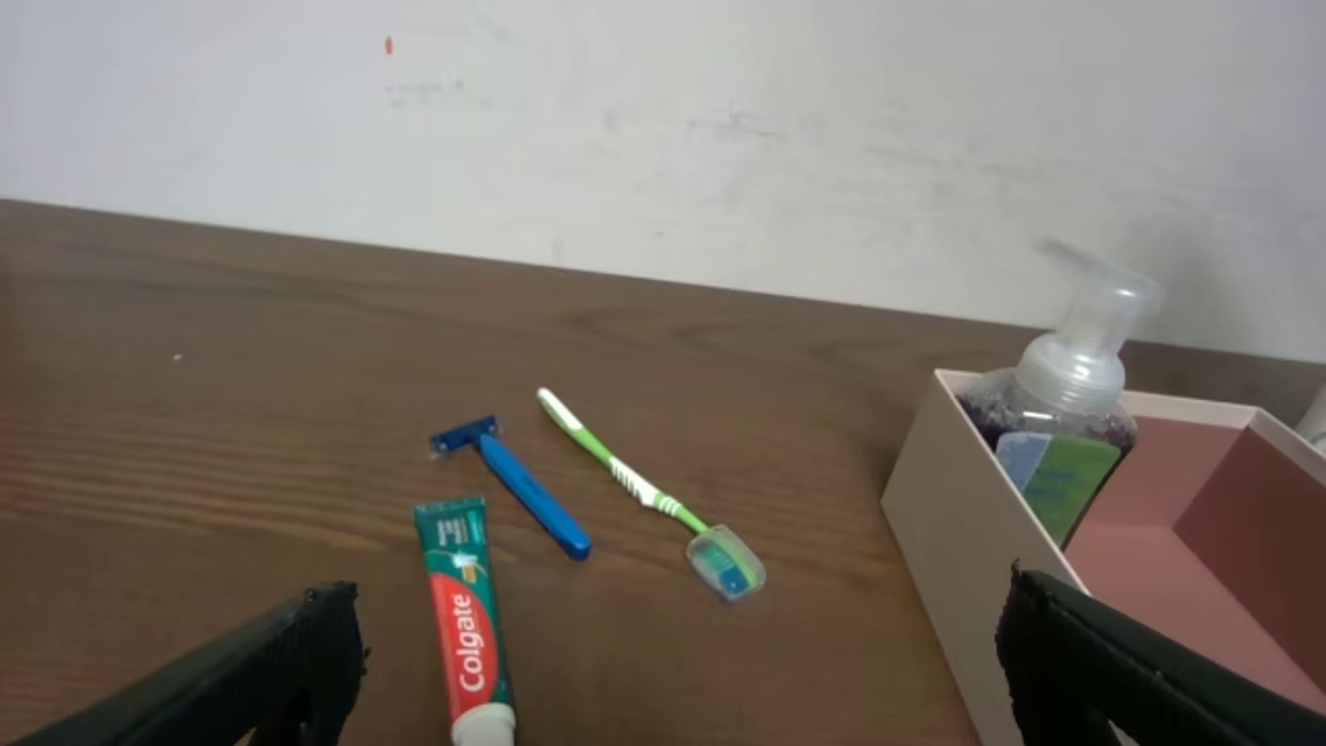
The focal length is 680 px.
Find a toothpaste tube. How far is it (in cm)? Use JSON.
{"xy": [448, 521], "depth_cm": 31.8}
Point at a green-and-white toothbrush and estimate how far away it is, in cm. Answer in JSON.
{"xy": [719, 556], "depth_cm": 32.0}
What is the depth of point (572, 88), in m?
0.537
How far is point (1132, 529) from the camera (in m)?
0.397
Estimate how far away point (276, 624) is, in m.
0.078
